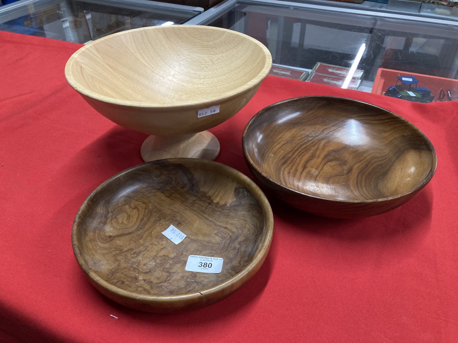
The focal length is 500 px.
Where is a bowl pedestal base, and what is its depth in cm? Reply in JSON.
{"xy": [181, 146], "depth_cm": 63.7}
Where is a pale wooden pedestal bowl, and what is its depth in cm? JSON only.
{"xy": [171, 84], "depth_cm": 68.5}
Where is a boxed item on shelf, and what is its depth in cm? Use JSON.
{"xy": [332, 80], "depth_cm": 83.8}
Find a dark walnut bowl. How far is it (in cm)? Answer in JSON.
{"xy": [151, 254], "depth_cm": 52.5}
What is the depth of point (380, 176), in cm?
59.5
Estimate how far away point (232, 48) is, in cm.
67.7
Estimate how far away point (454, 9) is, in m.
0.98
